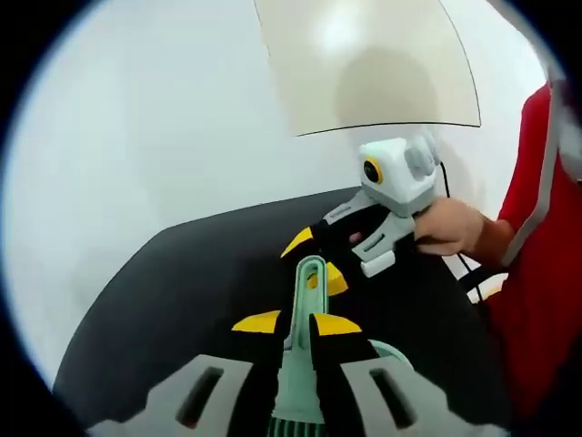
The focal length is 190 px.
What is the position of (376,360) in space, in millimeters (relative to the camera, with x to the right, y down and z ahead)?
(31, 53, 57)

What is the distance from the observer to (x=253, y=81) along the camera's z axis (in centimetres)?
35.7

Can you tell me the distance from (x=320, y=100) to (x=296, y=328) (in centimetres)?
44.3

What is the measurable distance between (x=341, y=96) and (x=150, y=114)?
0.55m

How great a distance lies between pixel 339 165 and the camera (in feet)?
1.47

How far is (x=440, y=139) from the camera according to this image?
15.11 inches

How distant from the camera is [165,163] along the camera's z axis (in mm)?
460

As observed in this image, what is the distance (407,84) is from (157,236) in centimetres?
85.5

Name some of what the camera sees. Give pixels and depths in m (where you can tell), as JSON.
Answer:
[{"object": "beige panel", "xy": [364, 64], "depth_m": 0.318}, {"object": "pale green broom handle", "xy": [310, 289], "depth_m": 0.150}, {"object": "red sleeve", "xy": [526, 173]}]

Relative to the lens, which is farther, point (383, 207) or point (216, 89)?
point (216, 89)

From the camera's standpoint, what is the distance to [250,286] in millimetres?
231

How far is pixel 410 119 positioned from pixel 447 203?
0.35 m

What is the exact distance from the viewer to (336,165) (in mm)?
447

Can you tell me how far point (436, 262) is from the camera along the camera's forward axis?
18.5 cm

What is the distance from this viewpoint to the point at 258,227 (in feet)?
1.25

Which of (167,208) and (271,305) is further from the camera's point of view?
(167,208)

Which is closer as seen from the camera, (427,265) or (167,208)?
(427,265)

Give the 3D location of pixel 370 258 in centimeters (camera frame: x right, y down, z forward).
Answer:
(6.3, 3.0, 15.6)
